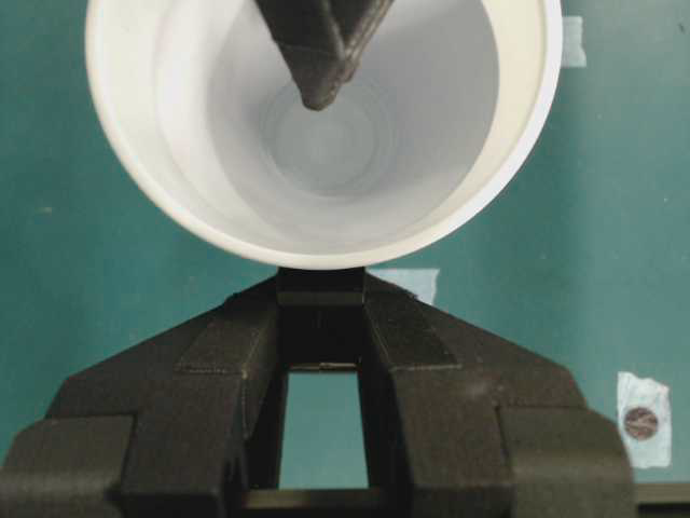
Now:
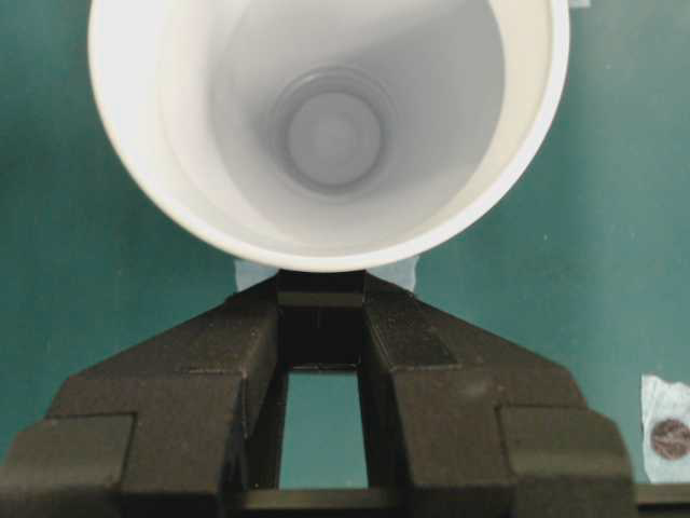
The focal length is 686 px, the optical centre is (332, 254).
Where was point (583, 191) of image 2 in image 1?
[573, 217]
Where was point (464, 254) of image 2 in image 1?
[472, 268]
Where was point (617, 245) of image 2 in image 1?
[600, 263]
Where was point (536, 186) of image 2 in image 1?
[534, 212]
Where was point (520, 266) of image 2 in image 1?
[519, 279]
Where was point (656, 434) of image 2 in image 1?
[628, 419]
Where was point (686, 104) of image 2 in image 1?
[661, 145]
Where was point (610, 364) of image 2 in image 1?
[592, 362]
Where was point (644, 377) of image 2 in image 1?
[620, 373]
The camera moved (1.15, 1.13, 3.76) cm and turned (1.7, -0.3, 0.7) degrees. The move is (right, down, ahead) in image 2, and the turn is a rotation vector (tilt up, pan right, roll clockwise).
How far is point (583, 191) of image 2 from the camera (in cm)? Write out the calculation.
In image 1: (573, 217)
Lens distortion: small
Without the rotation = (573, 217) rotated by (-1.7, 0.3, -0.7) degrees = (576, 234)
Parallax in y = 234 − 191 = 43 px
Pixels from centre = 234 − 254 = -20 px
Depth = (focal length × move down − pixels from centre × move ahead) / parallax = (686 × 1.13 − (-20) × 3.76) / 43 = (775.18 − (-75.2)) / 43 = 850.38 / 43 = 19.8 cm
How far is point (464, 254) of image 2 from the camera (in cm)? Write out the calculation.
In image 1: (472, 268)
Lens distortion: small
Without the rotation = (472, 268) rotated by (-1.7, 0.3, -0.7) degrees = (476, 287)
Parallax in y = 287 − 254 = 33 px
Pixels from centre = 287 − 254 = 33 px
Depth = (focal length × move down − pixels from centre × move ahead) / parallax = (686 × 1.13 − 33 × 3.76) / 33 = (775.18 − 124.08) / 33 = 651.1 / 33 = 19.7 cm
